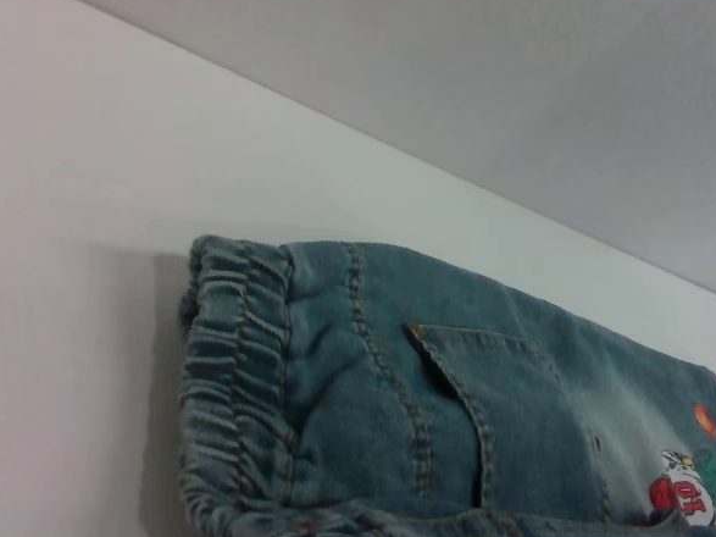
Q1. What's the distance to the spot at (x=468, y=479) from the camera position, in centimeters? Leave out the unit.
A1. 29.2

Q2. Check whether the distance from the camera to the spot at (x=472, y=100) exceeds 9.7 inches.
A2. Yes

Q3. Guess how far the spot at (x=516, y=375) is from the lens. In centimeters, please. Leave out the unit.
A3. 36.3

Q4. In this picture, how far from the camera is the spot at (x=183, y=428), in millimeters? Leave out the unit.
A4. 227

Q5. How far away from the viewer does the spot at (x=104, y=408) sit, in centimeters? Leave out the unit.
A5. 23.9

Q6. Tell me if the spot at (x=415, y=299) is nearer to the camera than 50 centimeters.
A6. Yes

